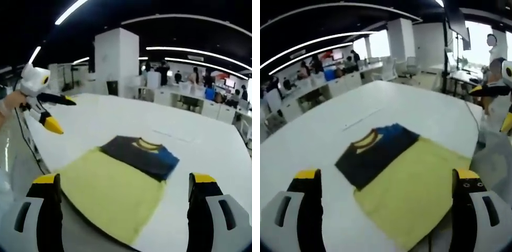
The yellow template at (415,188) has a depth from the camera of 0.29 metres.
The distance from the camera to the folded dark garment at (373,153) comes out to 0.42 metres.
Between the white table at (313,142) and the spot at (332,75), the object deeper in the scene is the spot at (332,75).
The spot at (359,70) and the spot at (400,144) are 2.56 metres apart.
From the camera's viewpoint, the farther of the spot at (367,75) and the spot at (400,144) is the spot at (367,75).
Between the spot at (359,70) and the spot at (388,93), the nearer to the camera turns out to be the spot at (388,93).
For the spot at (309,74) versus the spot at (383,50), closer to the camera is the spot at (309,74).
